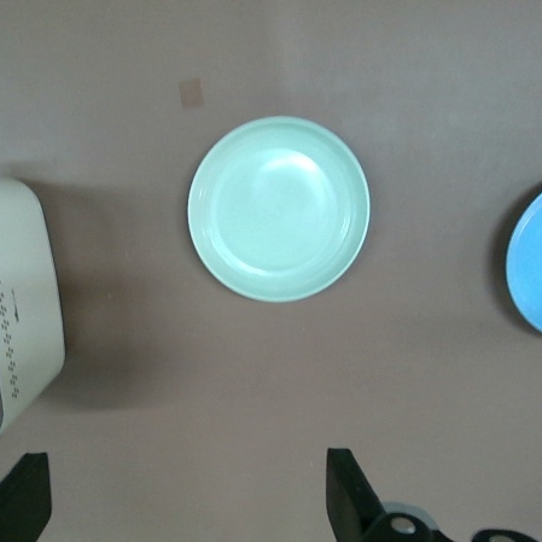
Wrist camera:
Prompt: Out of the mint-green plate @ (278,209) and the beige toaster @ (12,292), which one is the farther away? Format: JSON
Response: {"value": "mint-green plate"}

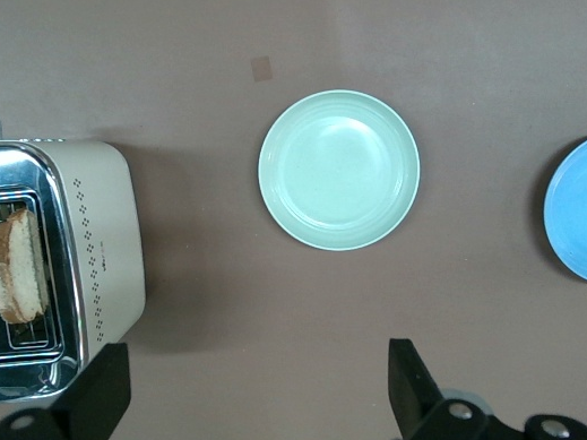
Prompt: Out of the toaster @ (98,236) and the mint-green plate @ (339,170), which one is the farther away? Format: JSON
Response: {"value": "mint-green plate"}

